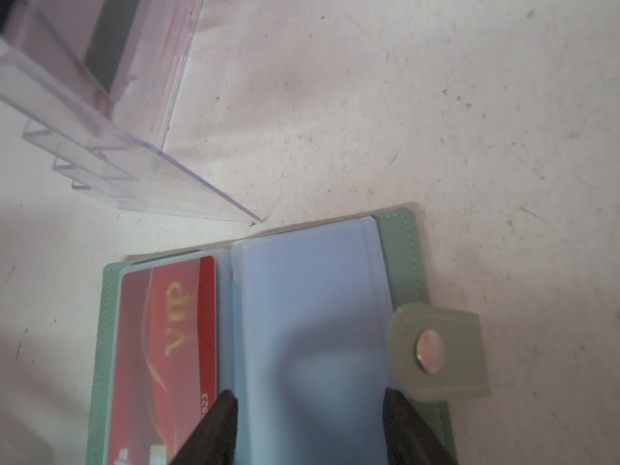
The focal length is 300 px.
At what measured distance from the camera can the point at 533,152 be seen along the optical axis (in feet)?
0.359

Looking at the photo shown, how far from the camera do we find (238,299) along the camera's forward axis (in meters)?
0.135

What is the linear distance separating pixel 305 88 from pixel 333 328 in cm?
11.0

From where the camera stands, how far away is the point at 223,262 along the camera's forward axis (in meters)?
0.142

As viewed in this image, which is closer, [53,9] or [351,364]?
[53,9]

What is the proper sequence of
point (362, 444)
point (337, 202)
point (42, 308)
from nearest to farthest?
point (362, 444), point (337, 202), point (42, 308)

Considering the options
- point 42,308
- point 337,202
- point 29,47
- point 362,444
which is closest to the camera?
point 29,47

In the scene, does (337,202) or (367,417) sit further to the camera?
(337,202)

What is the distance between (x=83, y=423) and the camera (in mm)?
146

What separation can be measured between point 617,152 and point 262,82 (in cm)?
15.1

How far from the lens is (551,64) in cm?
11.5

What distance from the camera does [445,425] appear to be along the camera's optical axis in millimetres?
97

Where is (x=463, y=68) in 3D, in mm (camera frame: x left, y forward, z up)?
(-64, 126, 64)

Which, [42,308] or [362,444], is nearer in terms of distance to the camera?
[362,444]

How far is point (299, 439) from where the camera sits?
0.112 m

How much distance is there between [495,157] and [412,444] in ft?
0.318

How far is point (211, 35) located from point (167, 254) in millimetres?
130

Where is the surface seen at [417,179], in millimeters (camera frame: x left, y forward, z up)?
(-43, 121, 20)

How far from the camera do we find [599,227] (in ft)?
0.320

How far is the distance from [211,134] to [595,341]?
0.179m

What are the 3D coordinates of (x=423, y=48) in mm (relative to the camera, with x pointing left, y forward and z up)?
(-51, 135, 77)

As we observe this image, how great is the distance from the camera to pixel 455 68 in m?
0.127

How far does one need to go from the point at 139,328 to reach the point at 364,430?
109 millimetres
